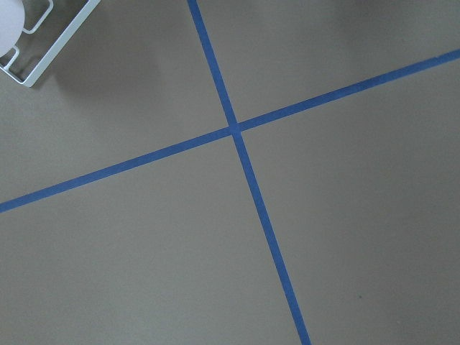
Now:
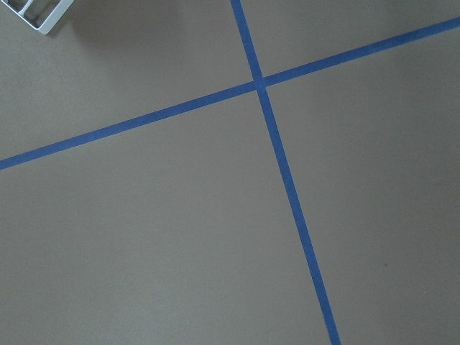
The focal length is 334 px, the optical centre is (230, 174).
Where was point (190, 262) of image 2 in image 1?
[173, 301]
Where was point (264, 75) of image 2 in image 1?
[238, 121]
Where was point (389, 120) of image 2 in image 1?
[357, 160]
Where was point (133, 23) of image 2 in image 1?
[113, 75]
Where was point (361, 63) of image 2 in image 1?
[328, 108]
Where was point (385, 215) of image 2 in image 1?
[358, 250]
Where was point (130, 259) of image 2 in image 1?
[115, 300]
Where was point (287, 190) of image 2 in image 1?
[264, 229]
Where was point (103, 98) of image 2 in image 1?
[86, 146]
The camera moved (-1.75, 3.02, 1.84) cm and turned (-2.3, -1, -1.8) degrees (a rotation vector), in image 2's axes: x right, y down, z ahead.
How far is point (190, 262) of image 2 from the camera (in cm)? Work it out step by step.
In image 1: (173, 301)
Lens distortion: small
Corrected for the turn = (173, 301) rotated by (2.3, 1, 1.8) degrees = (176, 284)
Shift in y = 284 - 262 = 22 px
Pixels from centre = 284 - 174 = 110 px
Depth = (focal length × move down - pixels from centre × move ahead) / shift = (334 × 3.02 - 110 × 1.84) / 22 = (1008.68 - 202.4) / 22 = 806.28 / 22 = 36.6 cm
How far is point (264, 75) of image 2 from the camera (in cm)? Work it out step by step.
In image 1: (238, 121)
Lens distortion: small
Corrected for the turn = (238, 121) rotated by (2.3, 1, 1.8) degrees = (246, 107)
Shift in y = 107 - 75 = 32 px
Pixels from centre = 107 - 174 = -67 px
Depth = (focal length × move down - pixels from centre × move ahead) / shift = (334 × 3.02 - (-67) × 1.84) / 32 = (1008.68 - (-123.28)) / 32 = 1131.96 / 32 = 35.4 cm
